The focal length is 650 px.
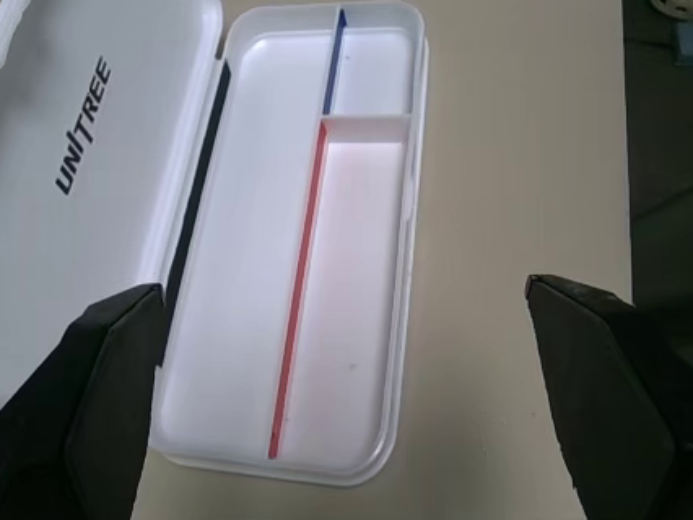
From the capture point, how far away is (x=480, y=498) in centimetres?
19.6

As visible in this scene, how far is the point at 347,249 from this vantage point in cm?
23.6

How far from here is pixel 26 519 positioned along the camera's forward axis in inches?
2.85

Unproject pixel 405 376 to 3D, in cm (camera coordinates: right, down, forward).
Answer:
(1.9, 3.9, 21.6)

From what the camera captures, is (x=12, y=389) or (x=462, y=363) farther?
(x=462, y=363)

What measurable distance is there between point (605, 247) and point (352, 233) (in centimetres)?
8.8

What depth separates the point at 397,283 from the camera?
223 millimetres

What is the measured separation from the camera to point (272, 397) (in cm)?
21.4

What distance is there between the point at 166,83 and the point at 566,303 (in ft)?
0.64

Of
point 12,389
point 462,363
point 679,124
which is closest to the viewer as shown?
point 12,389

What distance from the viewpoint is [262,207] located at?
24.6 cm

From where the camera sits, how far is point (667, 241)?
419 millimetres

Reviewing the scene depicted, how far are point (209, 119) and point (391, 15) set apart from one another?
0.299 feet

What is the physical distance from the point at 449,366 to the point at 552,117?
0.355 feet

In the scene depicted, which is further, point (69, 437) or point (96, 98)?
point (96, 98)

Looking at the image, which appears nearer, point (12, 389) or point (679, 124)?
point (12, 389)

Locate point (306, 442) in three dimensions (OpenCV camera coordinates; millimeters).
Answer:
(-13, 59, 207)

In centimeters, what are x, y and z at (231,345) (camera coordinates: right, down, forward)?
(-4.0, 3.0, 22.2)

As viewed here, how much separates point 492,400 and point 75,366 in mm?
150

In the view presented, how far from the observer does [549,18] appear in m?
0.28

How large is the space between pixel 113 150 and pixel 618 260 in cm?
17.8

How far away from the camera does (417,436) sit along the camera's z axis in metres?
0.21

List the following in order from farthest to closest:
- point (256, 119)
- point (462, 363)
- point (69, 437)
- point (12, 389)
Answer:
1. point (256, 119)
2. point (462, 363)
3. point (12, 389)
4. point (69, 437)
